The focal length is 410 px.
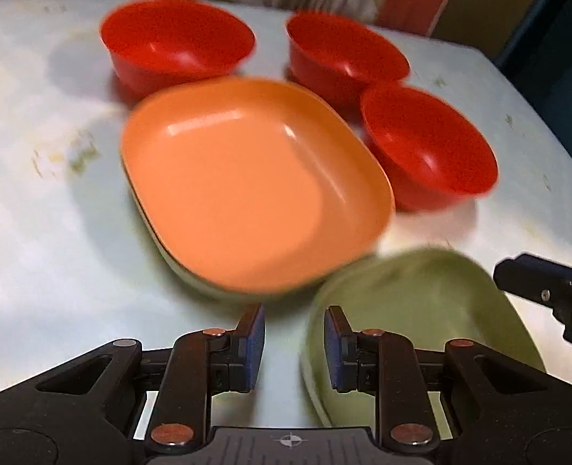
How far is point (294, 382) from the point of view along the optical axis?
0.596 ft

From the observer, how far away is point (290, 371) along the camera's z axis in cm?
18.4

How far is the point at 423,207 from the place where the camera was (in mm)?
257

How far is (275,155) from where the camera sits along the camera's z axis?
0.254 meters

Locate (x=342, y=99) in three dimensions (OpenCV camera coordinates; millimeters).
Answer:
(42, -100, 294)

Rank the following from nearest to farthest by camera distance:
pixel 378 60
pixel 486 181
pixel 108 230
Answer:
pixel 108 230 < pixel 486 181 < pixel 378 60

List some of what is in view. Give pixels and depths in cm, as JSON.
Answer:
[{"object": "orange plate", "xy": [245, 182], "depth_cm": 23.6}]

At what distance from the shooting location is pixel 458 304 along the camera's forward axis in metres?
0.205

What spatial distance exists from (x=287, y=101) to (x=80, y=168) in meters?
0.140

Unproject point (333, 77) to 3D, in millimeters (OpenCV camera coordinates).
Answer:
(34, -113, 280)

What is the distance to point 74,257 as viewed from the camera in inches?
7.25

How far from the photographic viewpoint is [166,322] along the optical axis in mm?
183

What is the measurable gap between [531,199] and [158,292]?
13.94 inches

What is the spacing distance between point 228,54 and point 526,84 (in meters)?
0.546

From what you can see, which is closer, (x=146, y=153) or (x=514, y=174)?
(x=146, y=153)

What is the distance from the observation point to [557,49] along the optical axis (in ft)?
1.612

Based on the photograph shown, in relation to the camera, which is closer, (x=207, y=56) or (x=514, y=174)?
(x=207, y=56)

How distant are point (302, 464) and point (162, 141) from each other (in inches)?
8.18
